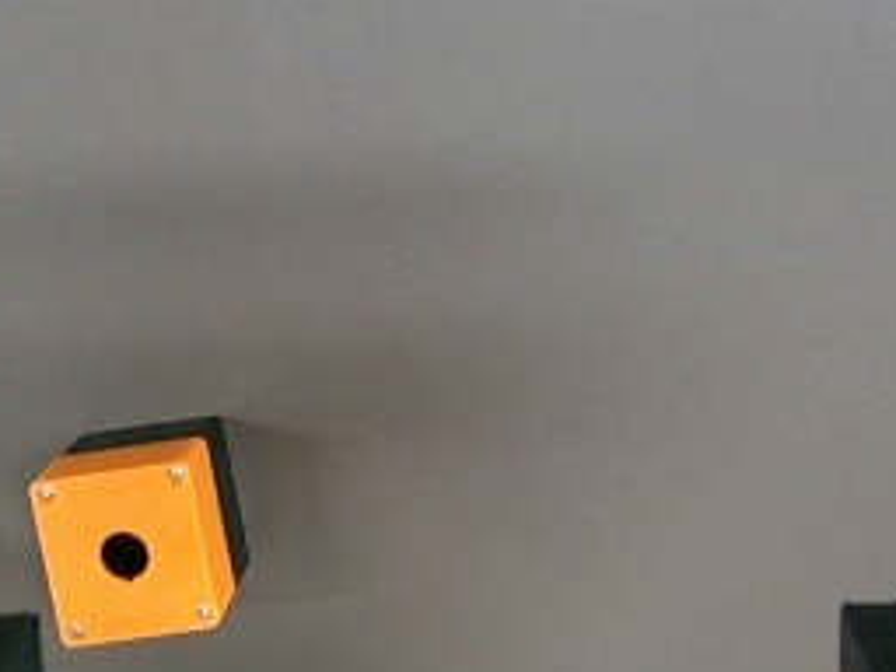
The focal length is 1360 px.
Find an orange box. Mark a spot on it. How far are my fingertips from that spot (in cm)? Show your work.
Where the fingertips would meet: at (444, 631), depth ≈ 16.4 cm
Orange box: at (141, 526), depth ≈ 59.1 cm
Ahead = object depth − fingertip depth = 59.1 − 16.4 = 42.7 cm
Right of the fingertips ≈ -16.1 cm
Down from the fingertips ≈ 11.0 cm
Straight-line distance = √(ahead² + right² + down²) = √(42.7² + (-16.1)² + 11.0²) = 46.9 cm
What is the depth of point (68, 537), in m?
0.59
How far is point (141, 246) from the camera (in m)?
0.64
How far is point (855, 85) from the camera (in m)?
0.62
